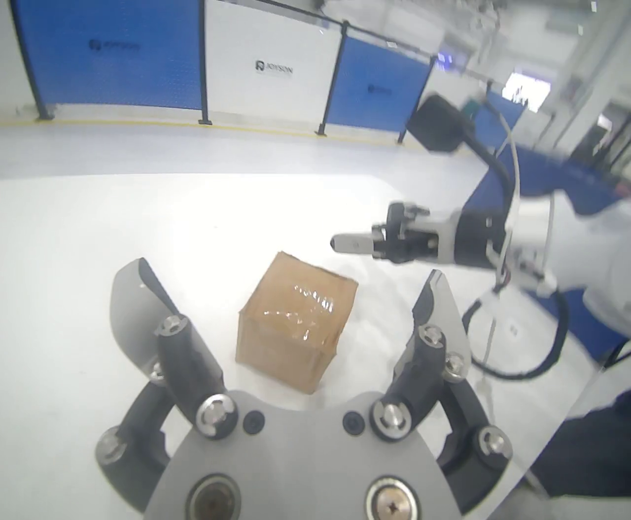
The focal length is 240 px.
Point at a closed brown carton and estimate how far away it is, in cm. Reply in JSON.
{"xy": [290, 339], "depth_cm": 16.6}
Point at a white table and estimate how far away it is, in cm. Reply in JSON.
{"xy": [97, 222], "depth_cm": 32.0}
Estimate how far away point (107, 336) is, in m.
0.215
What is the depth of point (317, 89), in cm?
276.6
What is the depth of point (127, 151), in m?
1.824
